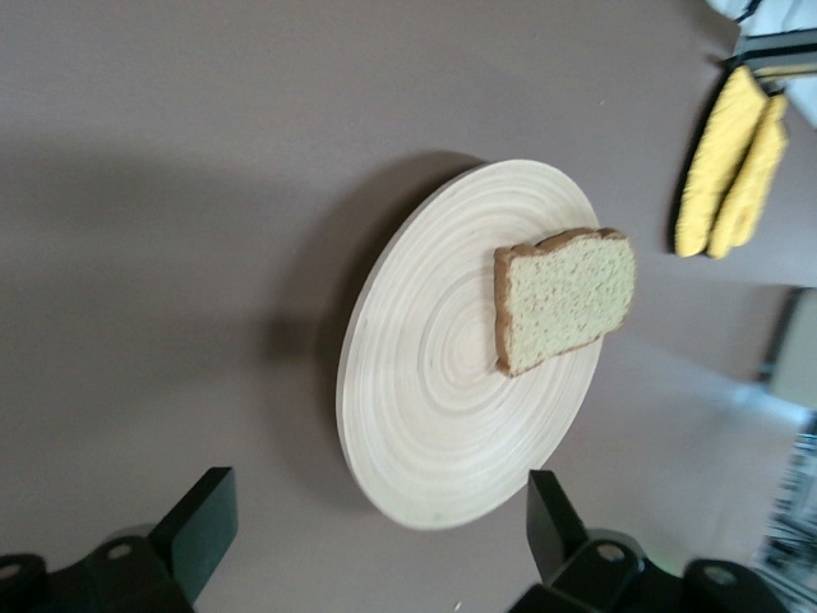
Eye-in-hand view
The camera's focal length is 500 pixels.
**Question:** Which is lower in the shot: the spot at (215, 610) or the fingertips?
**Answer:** the spot at (215, 610)

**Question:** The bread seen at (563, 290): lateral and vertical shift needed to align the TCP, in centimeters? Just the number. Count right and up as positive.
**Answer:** +14.3, +5.7

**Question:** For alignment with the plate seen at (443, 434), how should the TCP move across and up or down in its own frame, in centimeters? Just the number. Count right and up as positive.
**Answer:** +3.6, -6.6

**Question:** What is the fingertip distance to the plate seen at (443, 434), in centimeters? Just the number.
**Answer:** 26.6

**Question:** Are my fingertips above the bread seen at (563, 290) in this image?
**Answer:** no

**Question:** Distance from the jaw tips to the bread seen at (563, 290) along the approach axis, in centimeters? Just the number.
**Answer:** 27.7

